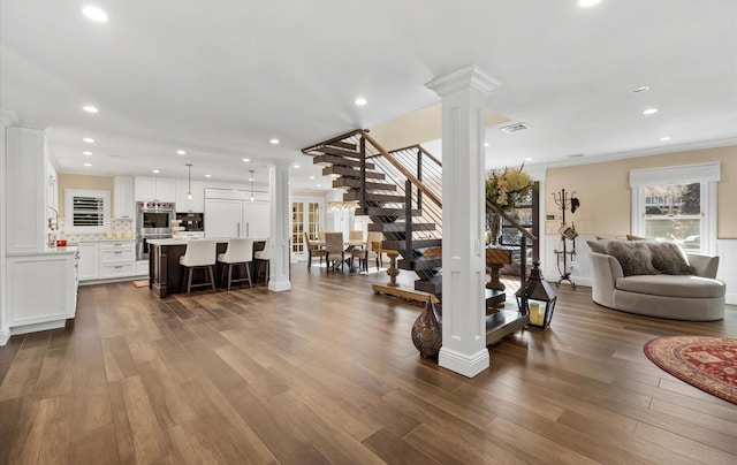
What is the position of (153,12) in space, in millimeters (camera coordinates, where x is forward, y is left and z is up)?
(1823, 1230, 1263)

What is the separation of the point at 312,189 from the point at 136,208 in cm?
500

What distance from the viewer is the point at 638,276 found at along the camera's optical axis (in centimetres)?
441

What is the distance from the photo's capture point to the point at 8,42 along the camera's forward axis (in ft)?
6.86

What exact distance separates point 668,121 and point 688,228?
7.87 ft

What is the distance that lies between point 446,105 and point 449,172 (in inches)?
21.7

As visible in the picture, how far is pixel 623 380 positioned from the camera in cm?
244

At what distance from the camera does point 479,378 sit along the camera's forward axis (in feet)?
8.16

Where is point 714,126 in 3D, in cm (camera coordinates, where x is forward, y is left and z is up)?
(405, -440, 136)

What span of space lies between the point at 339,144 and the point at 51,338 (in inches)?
158

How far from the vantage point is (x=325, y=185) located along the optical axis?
32.1ft

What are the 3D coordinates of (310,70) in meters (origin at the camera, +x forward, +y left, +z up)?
(2.54, 0.46, 1.29)

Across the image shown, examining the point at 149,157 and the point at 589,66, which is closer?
the point at 589,66

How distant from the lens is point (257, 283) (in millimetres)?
6457

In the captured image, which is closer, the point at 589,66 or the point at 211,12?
the point at 211,12

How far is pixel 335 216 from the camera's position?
1136 cm

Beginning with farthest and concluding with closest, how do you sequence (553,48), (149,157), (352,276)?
(352,276), (149,157), (553,48)

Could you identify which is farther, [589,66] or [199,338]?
[199,338]

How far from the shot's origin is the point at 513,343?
3.24 m

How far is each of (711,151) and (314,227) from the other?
9.61 metres

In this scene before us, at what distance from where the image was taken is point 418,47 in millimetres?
2197

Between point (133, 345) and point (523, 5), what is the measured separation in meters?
4.26

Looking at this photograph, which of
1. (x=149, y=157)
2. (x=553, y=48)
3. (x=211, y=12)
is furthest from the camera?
(x=149, y=157)
